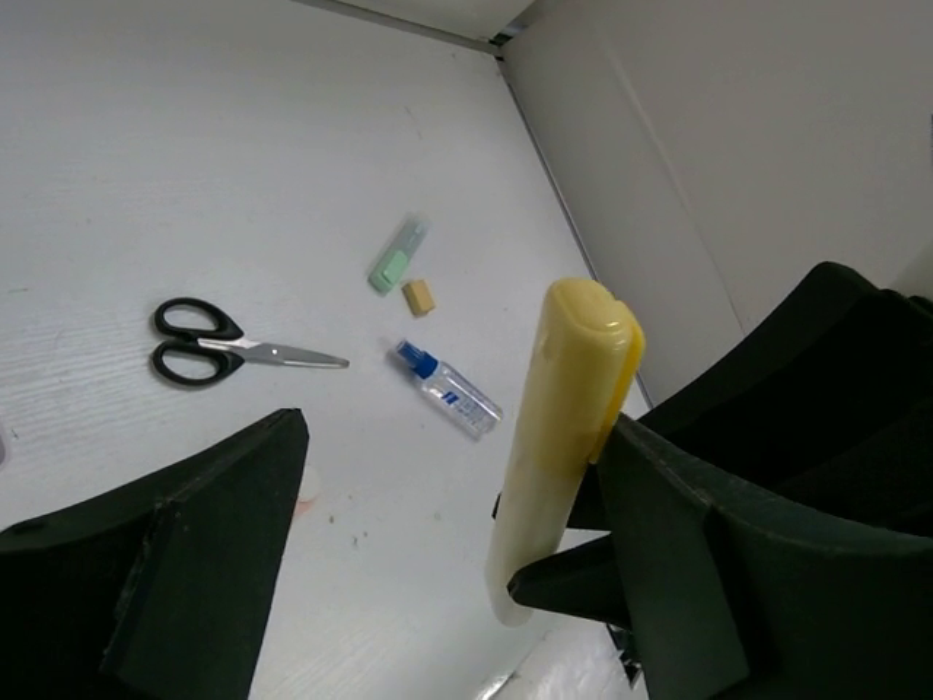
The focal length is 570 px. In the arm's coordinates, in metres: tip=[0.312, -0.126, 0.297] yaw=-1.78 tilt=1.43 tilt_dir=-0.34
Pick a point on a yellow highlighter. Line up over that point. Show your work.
Yellow highlighter: at (588, 350)
Going straight down, the gripper lands at: (448, 420)
Error right in the image ~ -0.011 m (as if seen from straight overhead; perspective puts the point's pixel right of the landing spot)
Error up in the image ~ -0.003 m
Image right, in the arm's axes = (cos(yaw), sin(yaw)) = (cos(-1.78), sin(-1.78)) = (-0.208, -0.978)
Image up, in the arm's axes = (-sin(yaw), cos(yaw)) = (0.978, -0.208)
Move = error right * image right + error up * image up = -0.011 * (-0.208, -0.978) + (-0.003) * (0.978, -0.208) = (-0.001, 0.011) m
Target = tip + move = (0.312, -0.126) + (-0.001, 0.011) = (0.311, -0.115) m
Length of the move = sqrt((-0.001)**2 + 0.011**2) = 0.011 m
Lined up before the move (within 0.02 m)? 0.011 < 0.02, so yes
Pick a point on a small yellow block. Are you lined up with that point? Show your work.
Small yellow block: at (416, 290)
Going straight down, the gripper lands at: (448, 420)
Error right in the image ~ 0.191 m (as if seen from straight overhead; perspective puts the point's pixel left of the landing spot)
Error up in the image ~ 0.269 m
Image right, in the arm's axes = (cos(yaw), sin(yaw)) = (cos(-1.78), sin(-1.78)) = (-0.208, -0.978)
Image up, in the arm's axes = (-sin(yaw), cos(yaw)) = (0.978, -0.208)
Move = error right * image right + error up * image up = 0.191 * (-0.208, -0.978) + 0.269 * (0.978, -0.208) = (0.223, -0.243) m
Target = tip + move = (0.312, -0.126) + (0.223, -0.243) = (0.535, -0.369) m
Length of the move = sqrt(0.223**2 + (-0.243)**2) = 0.330 m
Lined up (within 0.02 m)? 0.330 >= 0.02, so no
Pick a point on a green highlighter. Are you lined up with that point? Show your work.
Green highlighter: at (389, 269)
Going straight down, the gripper lands at: (448, 420)
Error right in the image ~ 0.157 m (as if seen from straight overhead; perspective puts the point's pixel left of the landing spot)
Error up in the image ~ 0.277 m
Image right, in the arm's axes = (cos(yaw), sin(yaw)) = (cos(-1.78), sin(-1.78)) = (-0.208, -0.978)
Image up, in the arm's axes = (-sin(yaw), cos(yaw)) = (0.978, -0.208)
Move = error right * image right + error up * image up = 0.157 * (-0.208, -0.978) + 0.277 * (0.978, -0.208) = (0.238, -0.211) m
Target = tip + move = (0.312, -0.126) + (0.238, -0.211) = (0.550, -0.337) m
Length of the move = sqrt(0.238**2 + (-0.211)**2) = 0.318 m
Lined up (within 0.02 m)? 0.318 >= 0.02, so no
